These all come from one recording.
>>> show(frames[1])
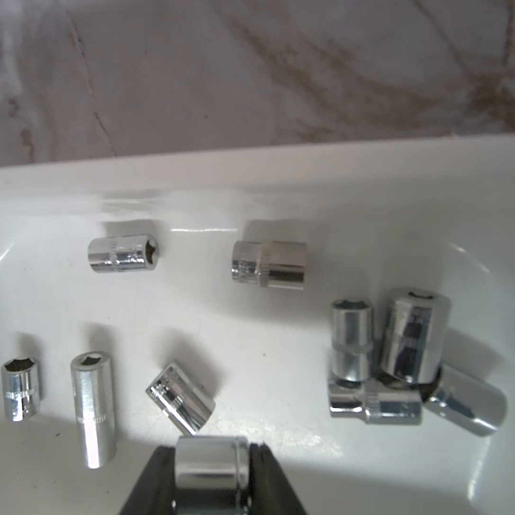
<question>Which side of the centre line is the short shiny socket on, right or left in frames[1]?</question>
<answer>Left.</answer>
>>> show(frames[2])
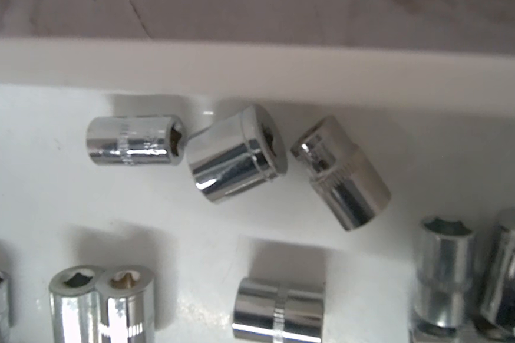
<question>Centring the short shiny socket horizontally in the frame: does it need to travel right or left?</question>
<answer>Left.</answer>
